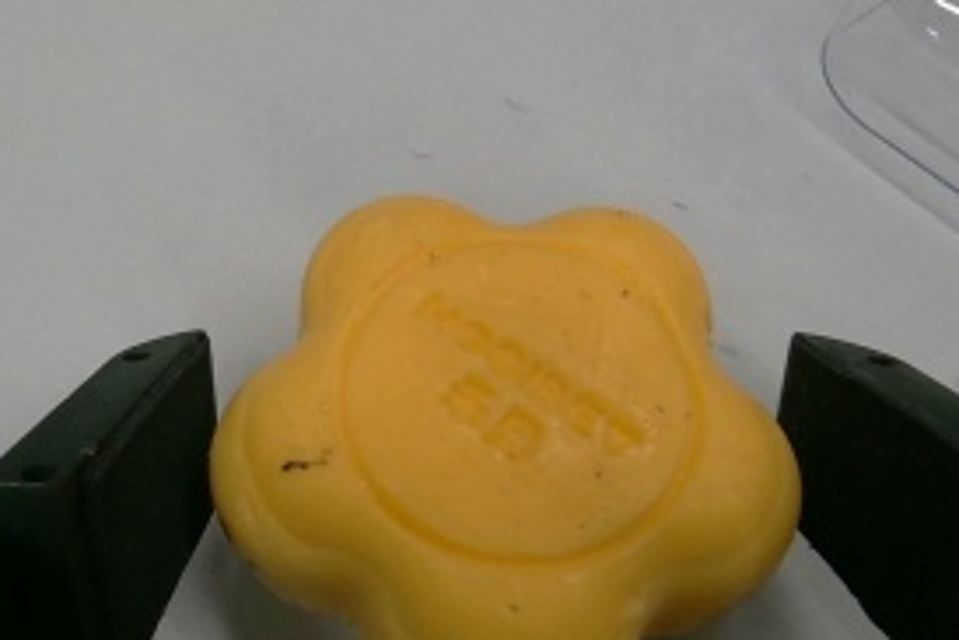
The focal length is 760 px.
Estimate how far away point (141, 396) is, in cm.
7.5
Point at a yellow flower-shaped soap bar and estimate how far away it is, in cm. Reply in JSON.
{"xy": [505, 473], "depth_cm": 7.5}
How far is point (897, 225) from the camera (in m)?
0.135
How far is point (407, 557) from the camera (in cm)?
7.3
